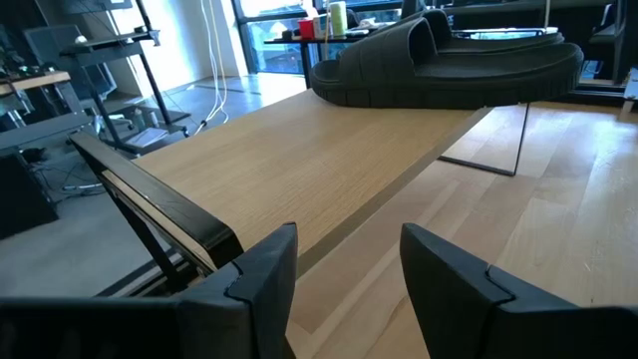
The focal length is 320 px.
Q1. Are my finger tips less than 10 cm off from the black slide at (391, 73)? Write 1 for yes and 0 for no.
A1. 0

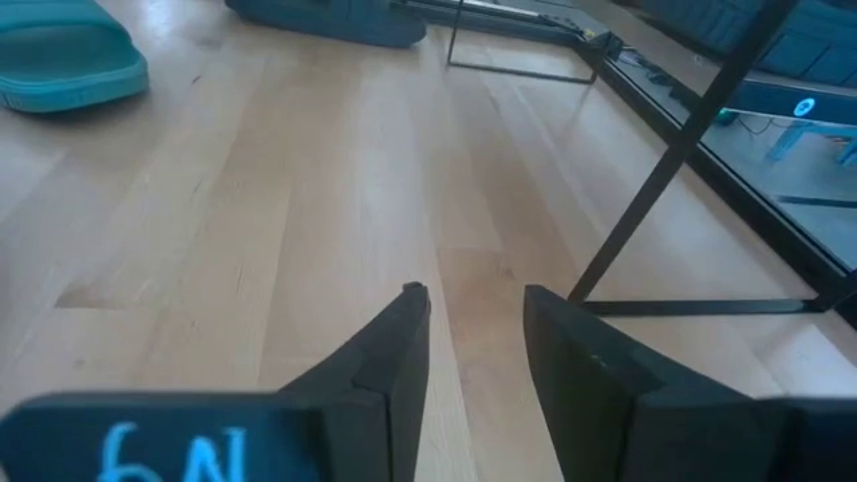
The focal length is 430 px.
Q2. Are my finger tips less than 80 cm off from the teal slide at (72, 64)? Write 1 for yes and 0 for no.
A2. 1

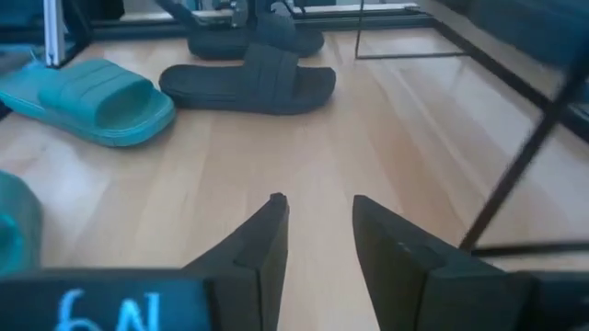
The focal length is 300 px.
Q3. Are my finger tips less than 60 cm off from the teal slide at (90, 97)? Write 1 for yes and 0 for no.
A3. 1

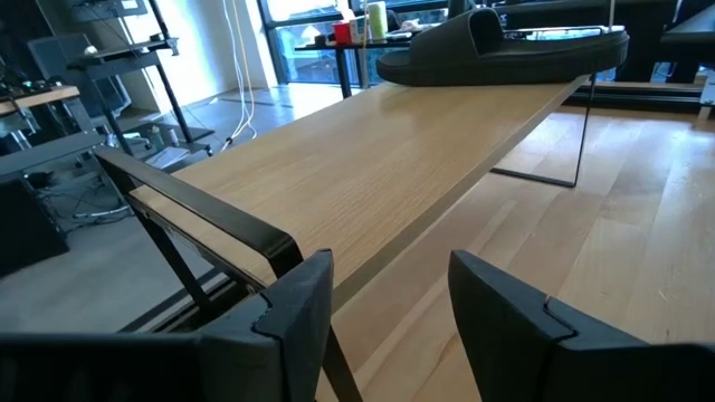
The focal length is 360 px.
Q4. Are my finger tips less than 40 cm off from the black slide at (460, 54)? Write 1 for yes and 0 for no.
A4. 1

